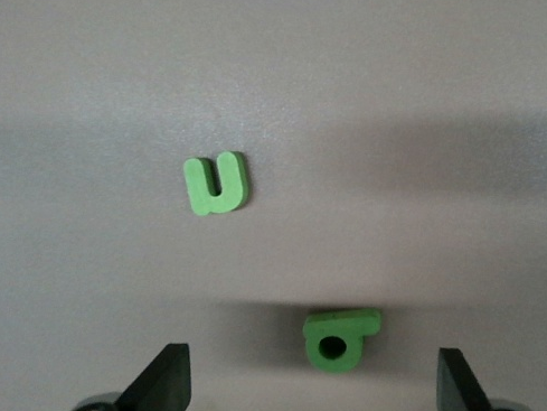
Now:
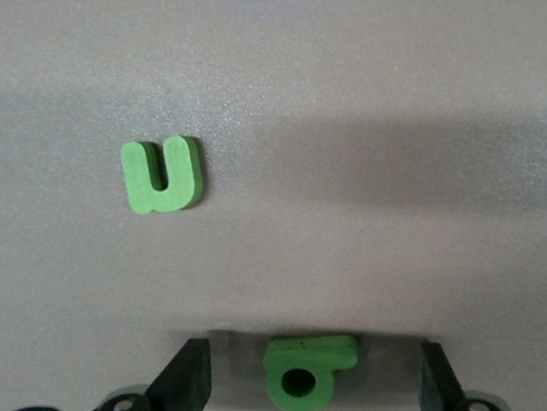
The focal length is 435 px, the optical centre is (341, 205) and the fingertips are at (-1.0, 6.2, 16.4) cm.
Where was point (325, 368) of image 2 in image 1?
[353, 335]
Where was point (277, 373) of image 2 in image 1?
[315, 340]
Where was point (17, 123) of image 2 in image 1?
[100, 148]
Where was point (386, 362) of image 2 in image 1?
[405, 328]
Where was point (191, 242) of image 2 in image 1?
[240, 237]
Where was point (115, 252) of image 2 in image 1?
[180, 248]
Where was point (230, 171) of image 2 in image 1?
[270, 178]
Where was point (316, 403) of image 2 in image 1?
[347, 364]
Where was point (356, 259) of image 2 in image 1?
[375, 244]
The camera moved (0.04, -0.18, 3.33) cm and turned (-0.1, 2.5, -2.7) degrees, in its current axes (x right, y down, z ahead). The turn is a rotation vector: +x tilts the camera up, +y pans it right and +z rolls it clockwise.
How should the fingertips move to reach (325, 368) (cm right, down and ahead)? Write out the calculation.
In image 1: (353, 335)
Lens distortion: small
Without the rotation = (353, 335) rotated by (0.1, -2.5, 2.7) degrees = (328, 334)
Parallax in y = 334 − 368 = -34 px
Pixels from centre = 334 − 205 = 129 px
Depth = (focal length × move down − pixels from centre × move ahead) ÷ parallax = (435 × (-0.18) − 129 × 3.33) ÷ (-34) = (-78.3 − 429.57) ÷ (-34) = -507.87 ÷ (-34) = 14.9 cm
Right of the camera = (x − centre x) × depth ÷ focal length = (325 − 341) × 14.9 ÷ 435 = -0.5 cm
Down from the camera = (y − centre y) × depth ÷ focal length = (368 − 205) × 14.9 ÷ 435 = 5.6 cm
Offset = (right, down, depth) − fingertips = (-0.5, 5.6, 14.9) − (-1.0, 6.2, 16.4) = (0.5, -0.6, -1.5) cm
Between the fingers? yes
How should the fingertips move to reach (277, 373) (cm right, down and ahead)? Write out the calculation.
In image 1: (315, 340)
Lens distortion: small
Without the rotation = (315, 340) rotated by (0.1, -2.5, 2.7) degrees = (290, 338)
Parallax in y = 338 − 373 = -35 px
Pixels from centre = 338 − 205 = 133 px
Depth = (focal length × move down − pixels from centre × move ahead) ÷ parallax = (435 × (-0.18) − 133 × 3.33) ÷ (-35) = (-78.3 − 442.89) ÷ (-35) = -521.19 ÷ (-35) = 14.9 cm
Right of the camera = (x − centre x) × depth ÷ focal length = (277 − 341) × 14.9 ÷ 435 = -2.2 cm
Down from the camera = (y − centre y) × depth ÷ focal length = (373 − 205) × 14.9 ÷ 435 = 5.8 cm
Offset = (right, down, depth) − fingertips = (-2.2, 5.8, 14.9) − (-1.0, 6.2, 16.4) = (-1.2, -0.4, -1.5) cm
Between the fingers? yes
